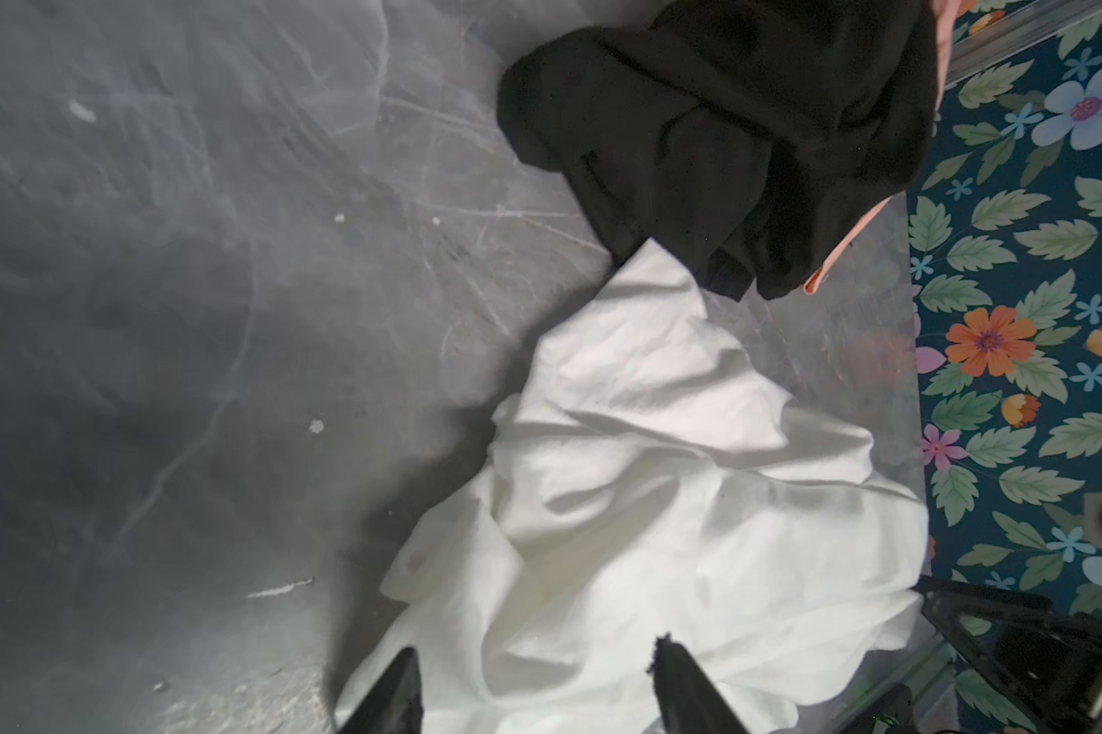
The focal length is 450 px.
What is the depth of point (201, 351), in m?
0.142
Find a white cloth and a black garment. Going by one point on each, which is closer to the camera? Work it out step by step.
White cloth: at (674, 504), depth ≈ 17.6 cm
Black garment: at (728, 131), depth ≈ 23.5 cm
Depths: 17.6 < 23.5
Closer: white cloth
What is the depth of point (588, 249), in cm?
24.8
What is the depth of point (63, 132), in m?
0.127
